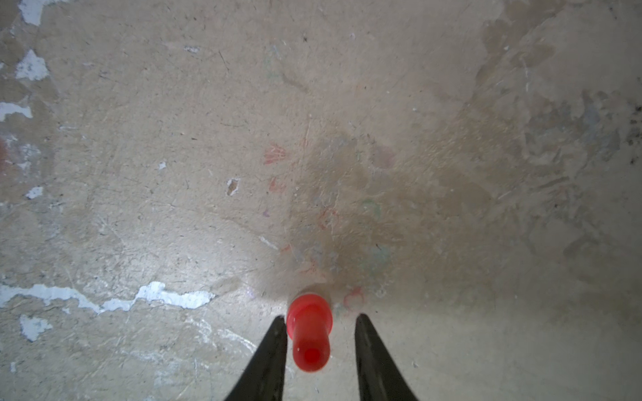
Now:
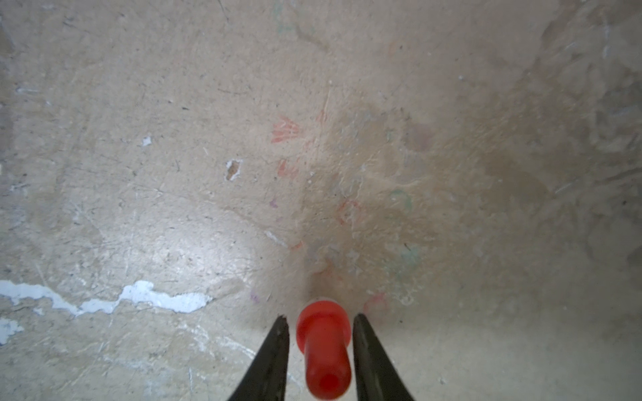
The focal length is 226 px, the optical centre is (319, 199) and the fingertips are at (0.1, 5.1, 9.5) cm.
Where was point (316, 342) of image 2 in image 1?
[303, 328]
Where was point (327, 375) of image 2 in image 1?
[310, 351]
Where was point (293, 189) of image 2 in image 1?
[282, 202]
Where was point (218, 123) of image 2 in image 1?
[221, 150]
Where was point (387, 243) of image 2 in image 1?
[361, 244]
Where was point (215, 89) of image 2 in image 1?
[218, 123]
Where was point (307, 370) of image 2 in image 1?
[294, 349]
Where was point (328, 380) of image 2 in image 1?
[312, 355]
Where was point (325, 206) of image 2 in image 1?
[308, 214]
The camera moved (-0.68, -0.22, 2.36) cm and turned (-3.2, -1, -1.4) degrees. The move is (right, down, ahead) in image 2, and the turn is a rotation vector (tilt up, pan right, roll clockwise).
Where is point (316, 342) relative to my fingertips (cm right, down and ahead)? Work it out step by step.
Same point in image 1: (303, 328)
Lens distortion: small
Without the rotation = (303, 328) rotated by (3.2, 1, 1.4) degrees = (304, 311)
Disparity in y = 311 - 342 = -31 px
Pixels from centre = 311 - 199 = 112 px
Depth = (focal length · move down - pixels from centre · move ahead) / disparity = (226 · (-0.22) - 112 · 2.36) / (-31) = (-49.72 - 264.32) / (-31) = -314.04 / (-31) = 10.1 cm
Right of the camera ≈ -0.1 cm
Down from the camera ≈ 6.0 cm
From the fingertips = (right, down, depth) - fingertips = (-0.1, 6.0, 10.1) - (0.1, 5.1, 9.5) = (-0.2, 0.9, 0.6) cm
If I closed now, would that point be between the fingertips? maybe
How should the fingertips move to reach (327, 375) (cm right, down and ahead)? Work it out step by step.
Same point in image 1: (310, 351)
Lens distortion: small
Without the rotation = (310, 351) rotated by (3.2, 1, 1.4) degrees = (311, 333)
Disparity in y = 333 - 375 = -42 px
Pixels from centre = 333 - 199 = 134 px
Depth = (focal length · move down - pixels from centre · move ahead) / disparity = (226 · (-0.22) - 134 · 2.36) / (-42) = (-49.72 - 316.24) / (-42) = -365.96 / (-42) = 8.7 cm
Right of the camera ≈ 0.3 cm
Down from the camera ≈ 6.4 cm
From the fingertips = (right, down, depth) - fingertips = (0.3, 6.4, 8.7) - (0.1, 5.1, 9.5) = (0.2, 1.3, -0.8) cm
If I closed now, would that point be between the fingertips? yes
